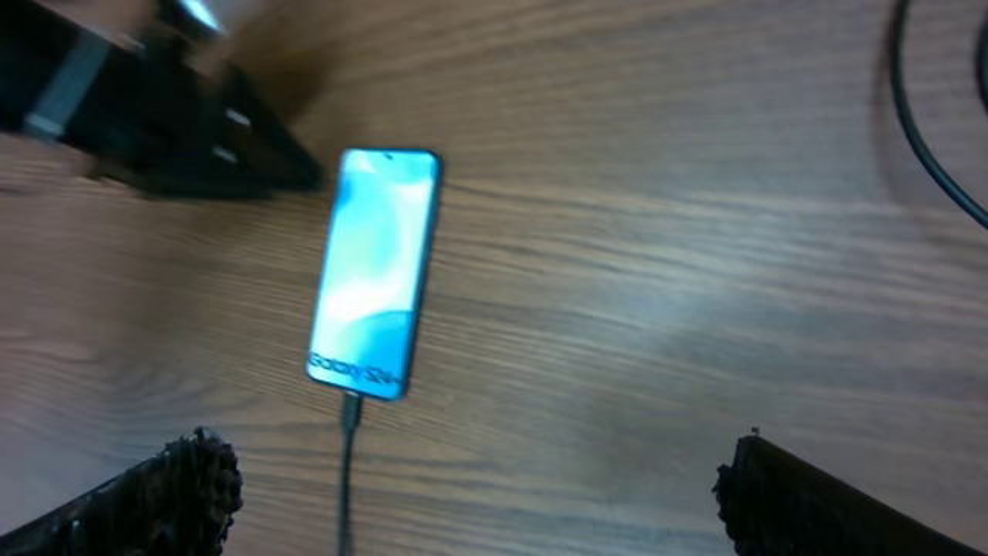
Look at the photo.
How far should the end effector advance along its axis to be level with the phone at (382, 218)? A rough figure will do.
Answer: 9 inches.
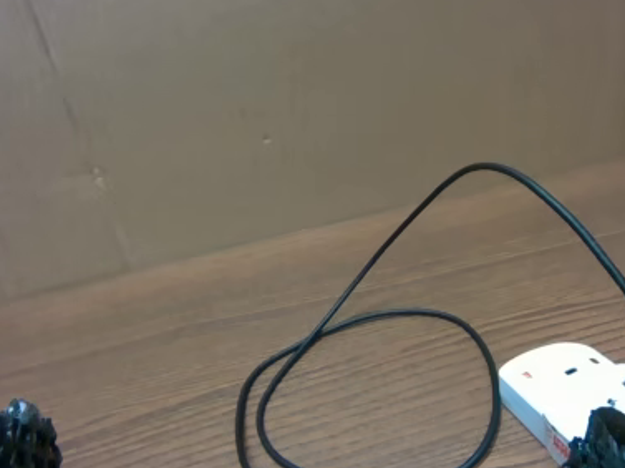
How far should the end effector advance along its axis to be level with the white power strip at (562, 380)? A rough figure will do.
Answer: 7 inches.
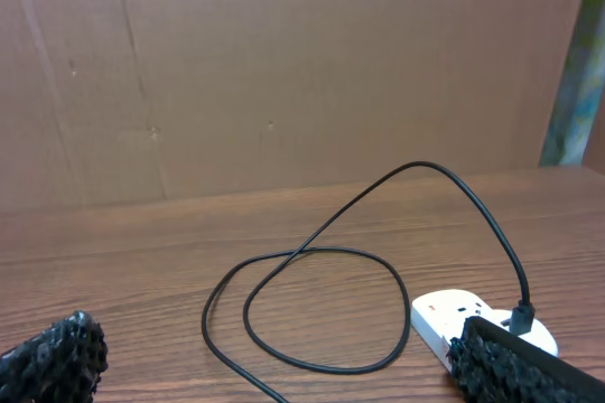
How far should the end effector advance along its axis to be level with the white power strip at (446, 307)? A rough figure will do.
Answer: 7 inches.
